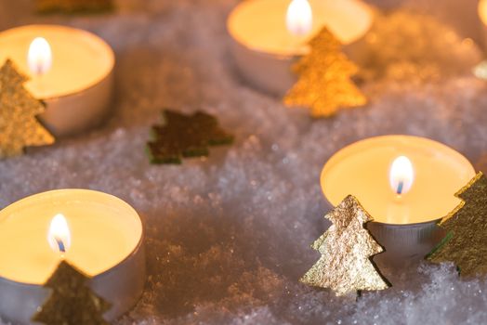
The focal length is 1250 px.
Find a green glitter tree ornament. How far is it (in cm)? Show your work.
Pixel: (185, 136)
Edge pixels: (147, 146), (232, 136)
Size in the image = √((232 - 147)² + (146 - 136)²) = 86 px
Actual size ≈ 2.3 cm
Distance from the camera = focal length · actual size / size in the image = 1250 · 2.3 / 86 = 33.4 cm
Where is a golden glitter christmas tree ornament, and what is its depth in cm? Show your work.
Pixel: (347, 253)
Edge pixels: (343, 294), (350, 195)
Size in the image = √((350 - 343)² + (294 - 195)²) = 99 px
Actual size ≈ 2.3 cm
Distance from the camera = focal length · actual size / size in the image = 1250 · 2.3 / 99 = 29.0 cm
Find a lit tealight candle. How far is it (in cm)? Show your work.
Pixel: (399, 189)
Edge pixels: (328, 162), (453, 208)
Size in the image = √((453 - 328)² + (208 - 162)²) = 133 px
Actual size ≈ 3.4 cm
Distance from the camera = focal length · actual size / size in the image = 1250 · 3.4 / 133 = 32.0 cm
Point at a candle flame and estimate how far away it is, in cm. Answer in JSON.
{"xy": [59, 235], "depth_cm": 29.3}
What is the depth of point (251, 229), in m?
0.315
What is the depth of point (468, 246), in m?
0.294
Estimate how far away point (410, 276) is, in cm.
29.7
